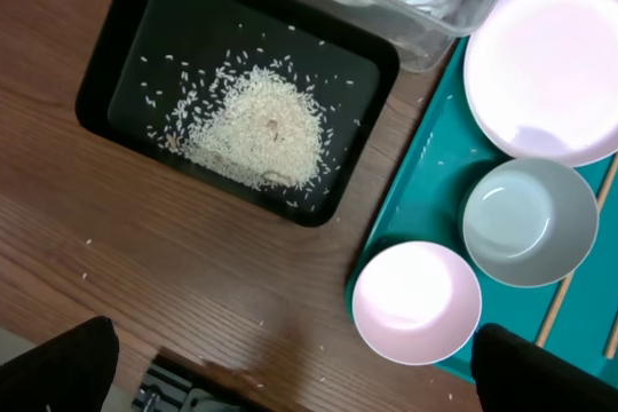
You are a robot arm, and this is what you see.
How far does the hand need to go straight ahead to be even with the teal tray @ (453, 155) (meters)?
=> ~0.290 meters
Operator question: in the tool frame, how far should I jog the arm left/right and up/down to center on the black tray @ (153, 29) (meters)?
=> left by 0.145 meters, then up by 0.070 meters
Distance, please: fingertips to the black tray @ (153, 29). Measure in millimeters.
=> ~381 millimeters
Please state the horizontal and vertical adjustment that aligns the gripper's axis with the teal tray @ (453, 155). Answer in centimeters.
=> right by 15.9 centimeters, then down by 4.5 centimeters
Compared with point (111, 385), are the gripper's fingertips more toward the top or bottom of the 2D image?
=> top
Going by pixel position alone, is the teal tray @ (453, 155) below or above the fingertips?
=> above
